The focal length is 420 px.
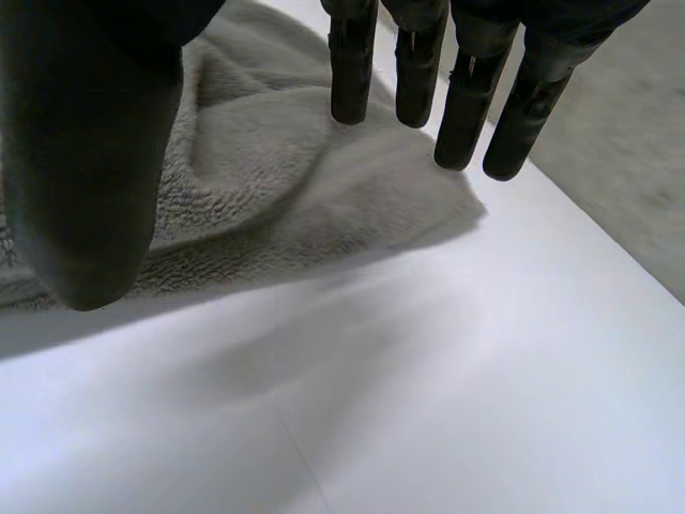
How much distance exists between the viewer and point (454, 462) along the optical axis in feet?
0.918

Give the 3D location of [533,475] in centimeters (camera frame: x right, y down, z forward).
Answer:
(13.6, 15.6, 29.2)

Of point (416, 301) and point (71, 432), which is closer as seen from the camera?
point (71, 432)

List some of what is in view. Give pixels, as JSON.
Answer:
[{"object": "towel", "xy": [258, 193]}]

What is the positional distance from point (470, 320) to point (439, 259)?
0.063m

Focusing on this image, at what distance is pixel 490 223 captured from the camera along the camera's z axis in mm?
460

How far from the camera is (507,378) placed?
33.8 cm

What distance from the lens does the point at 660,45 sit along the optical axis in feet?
1.601

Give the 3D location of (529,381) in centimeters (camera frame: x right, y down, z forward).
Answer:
(15.6, 10.5, 34.3)

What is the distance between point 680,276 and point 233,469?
1.844 feet

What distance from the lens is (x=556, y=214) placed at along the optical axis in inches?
20.95

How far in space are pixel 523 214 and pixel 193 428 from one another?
1.394ft

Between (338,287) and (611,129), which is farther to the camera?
(611,129)

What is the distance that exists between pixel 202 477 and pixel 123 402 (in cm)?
6.1

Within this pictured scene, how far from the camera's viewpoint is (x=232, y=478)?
232 mm

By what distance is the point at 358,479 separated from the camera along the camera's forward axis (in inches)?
9.98

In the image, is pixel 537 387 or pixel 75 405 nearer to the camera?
pixel 75 405

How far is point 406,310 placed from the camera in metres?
0.341
